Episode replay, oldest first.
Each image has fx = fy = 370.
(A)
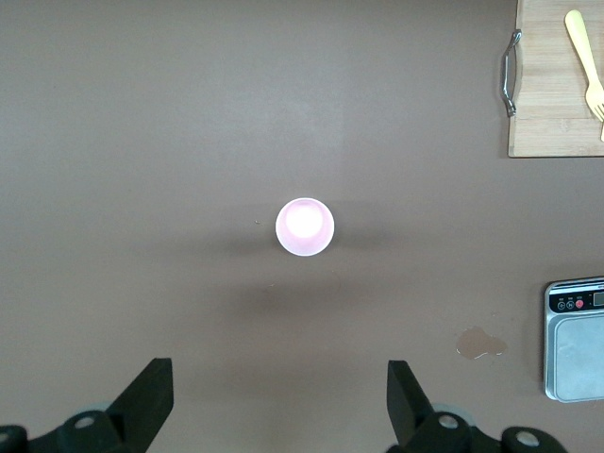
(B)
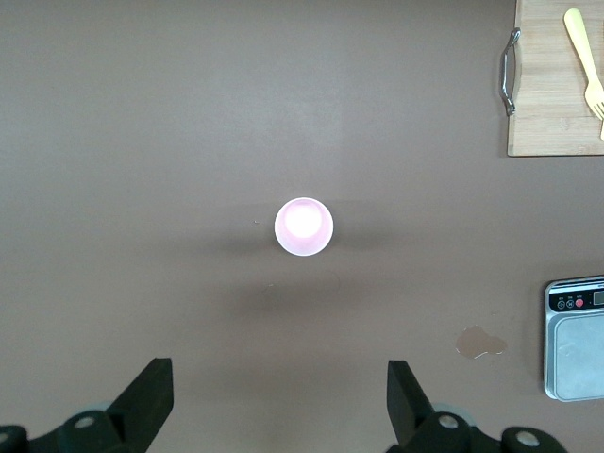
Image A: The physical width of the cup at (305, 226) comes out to 8.4 cm.
